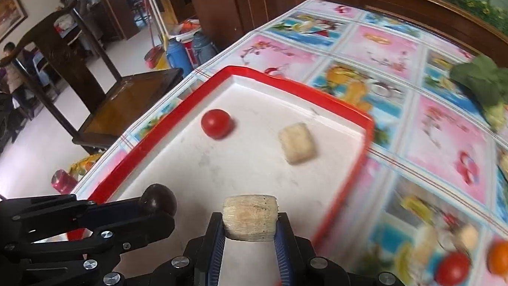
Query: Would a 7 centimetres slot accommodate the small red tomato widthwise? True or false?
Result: true
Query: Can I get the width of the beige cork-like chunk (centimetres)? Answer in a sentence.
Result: To fit around the beige cork-like chunk, the fingers should spread 2.7 centimetres.
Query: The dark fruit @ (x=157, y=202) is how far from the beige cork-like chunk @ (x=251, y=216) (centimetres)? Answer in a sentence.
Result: As the crow flies, the beige cork-like chunk to the dark fruit is 7.0 centimetres.
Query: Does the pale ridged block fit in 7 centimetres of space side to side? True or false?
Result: true
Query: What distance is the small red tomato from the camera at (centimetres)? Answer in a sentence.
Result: In camera coordinates, the small red tomato has a depth of 23.2 centimetres.
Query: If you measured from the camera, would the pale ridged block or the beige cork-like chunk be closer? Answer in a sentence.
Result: Between the beige cork-like chunk and the pale ridged block, the nearer to the camera turns out to be the beige cork-like chunk.
